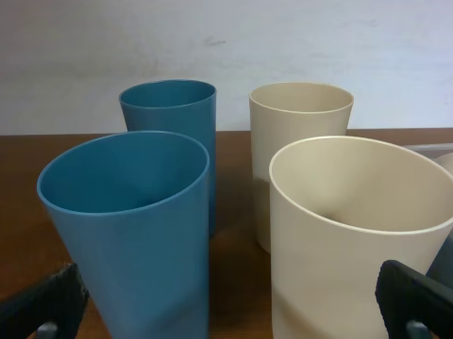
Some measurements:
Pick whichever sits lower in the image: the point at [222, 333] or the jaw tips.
the point at [222, 333]
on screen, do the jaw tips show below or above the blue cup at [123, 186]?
below
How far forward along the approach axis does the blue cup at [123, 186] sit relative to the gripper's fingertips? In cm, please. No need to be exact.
11 centimeters
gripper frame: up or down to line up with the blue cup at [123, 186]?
down
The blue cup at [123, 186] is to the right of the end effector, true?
nope
